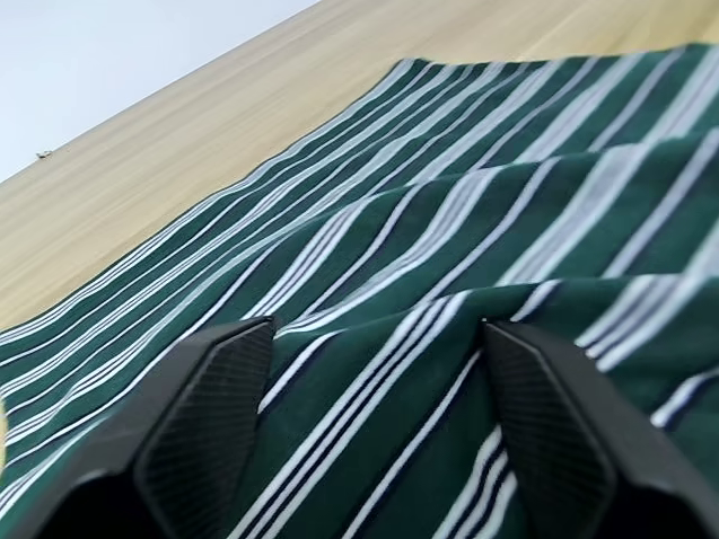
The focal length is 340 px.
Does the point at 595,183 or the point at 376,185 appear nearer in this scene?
the point at 595,183

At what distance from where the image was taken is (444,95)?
0.212 metres

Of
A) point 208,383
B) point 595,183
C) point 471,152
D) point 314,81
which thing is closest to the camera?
point 208,383

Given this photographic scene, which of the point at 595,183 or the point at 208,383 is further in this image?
the point at 595,183

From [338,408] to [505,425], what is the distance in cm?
4.0

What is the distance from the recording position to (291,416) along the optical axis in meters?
0.085

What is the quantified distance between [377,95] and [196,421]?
24.4 centimetres

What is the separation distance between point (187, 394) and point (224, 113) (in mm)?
352

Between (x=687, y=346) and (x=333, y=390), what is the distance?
82mm

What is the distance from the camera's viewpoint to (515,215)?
0.366 ft

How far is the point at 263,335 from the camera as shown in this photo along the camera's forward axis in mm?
94

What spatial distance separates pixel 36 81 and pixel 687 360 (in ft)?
2.401

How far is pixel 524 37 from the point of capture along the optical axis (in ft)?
0.743

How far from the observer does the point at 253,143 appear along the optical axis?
0.268 meters

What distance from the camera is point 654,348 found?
0.237 ft

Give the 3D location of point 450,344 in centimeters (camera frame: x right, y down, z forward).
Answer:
(2.4, 2.0, 8.8)

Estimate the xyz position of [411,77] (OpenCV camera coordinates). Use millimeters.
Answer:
(37, -135, 248)

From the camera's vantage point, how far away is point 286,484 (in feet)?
0.254

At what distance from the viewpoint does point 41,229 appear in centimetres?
30.6

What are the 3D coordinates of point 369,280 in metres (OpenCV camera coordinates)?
(0.004, 0.004, 0.121)

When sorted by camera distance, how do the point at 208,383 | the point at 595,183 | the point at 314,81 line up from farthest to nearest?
the point at 314,81
the point at 595,183
the point at 208,383

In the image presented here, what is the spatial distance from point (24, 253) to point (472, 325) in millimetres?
352
